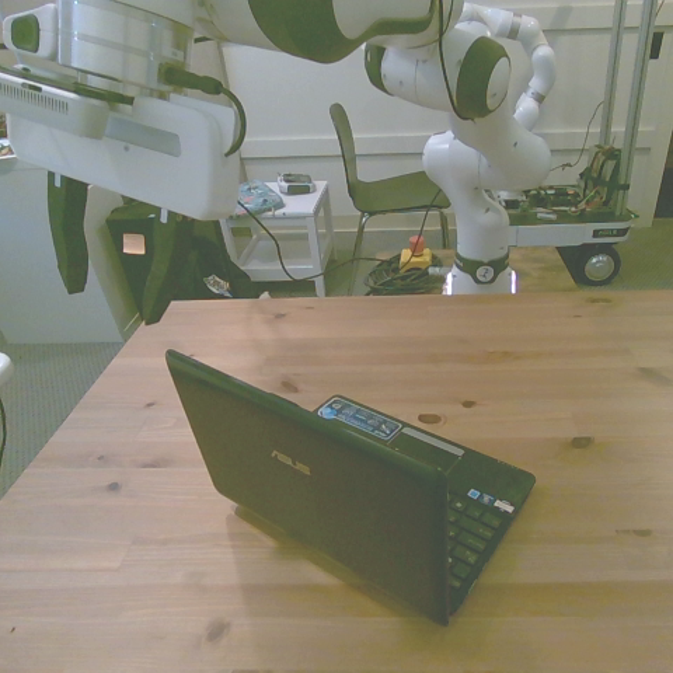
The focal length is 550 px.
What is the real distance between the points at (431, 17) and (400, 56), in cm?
10.9
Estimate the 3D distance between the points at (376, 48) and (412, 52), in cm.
6.0
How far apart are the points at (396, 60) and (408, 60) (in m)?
0.021
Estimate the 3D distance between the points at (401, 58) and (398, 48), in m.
0.013
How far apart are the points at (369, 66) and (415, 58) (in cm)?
8.1
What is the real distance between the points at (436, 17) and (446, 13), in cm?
2.6
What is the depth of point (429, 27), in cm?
66.5
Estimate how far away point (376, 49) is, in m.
0.762
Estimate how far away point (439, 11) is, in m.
0.654
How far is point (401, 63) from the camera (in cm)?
75.2
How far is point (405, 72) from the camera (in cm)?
75.6
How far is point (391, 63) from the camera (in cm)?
76.1
